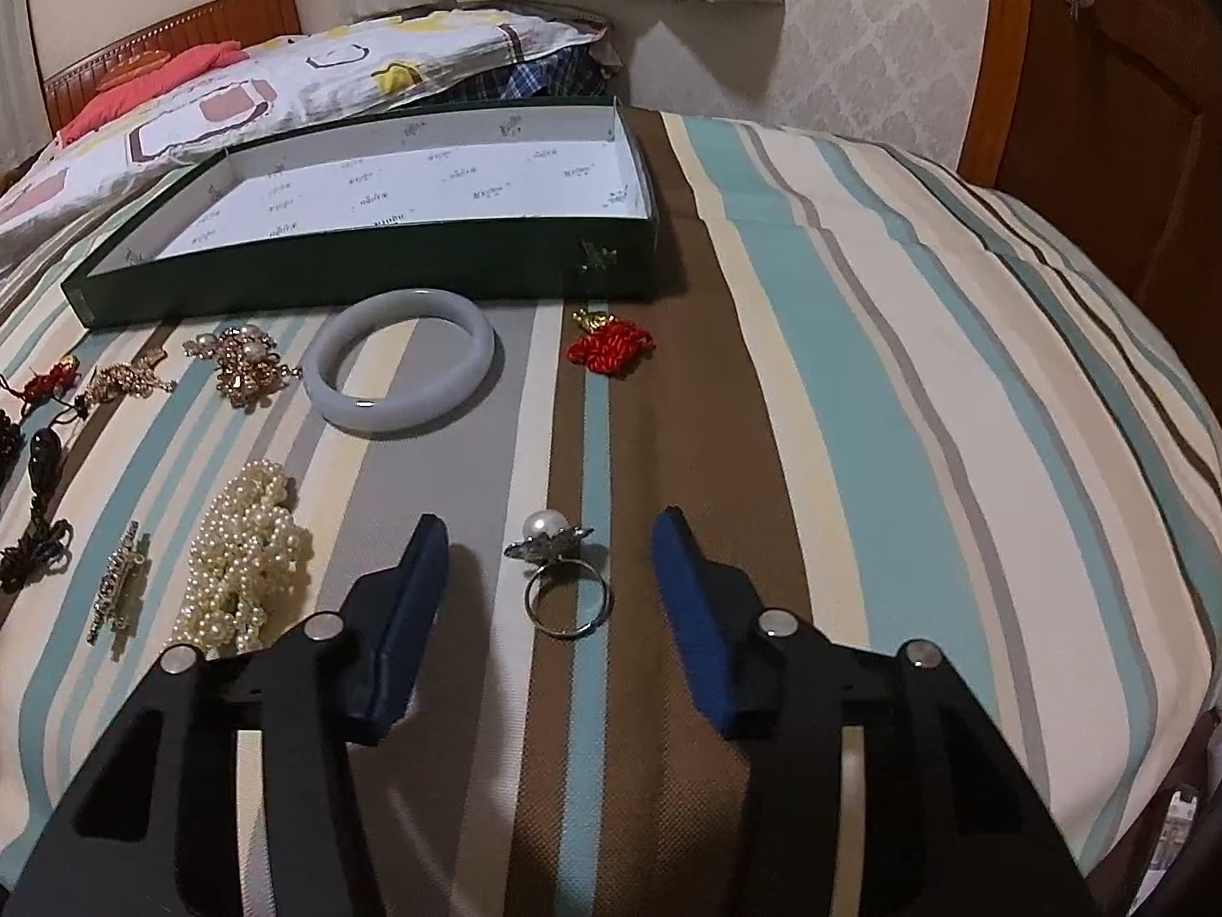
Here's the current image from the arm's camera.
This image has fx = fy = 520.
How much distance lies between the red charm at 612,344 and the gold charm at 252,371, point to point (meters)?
0.133 m
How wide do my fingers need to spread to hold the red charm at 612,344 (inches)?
1.0 in
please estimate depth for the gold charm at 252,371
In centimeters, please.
17.2 cm
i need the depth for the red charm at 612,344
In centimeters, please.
17.1 cm
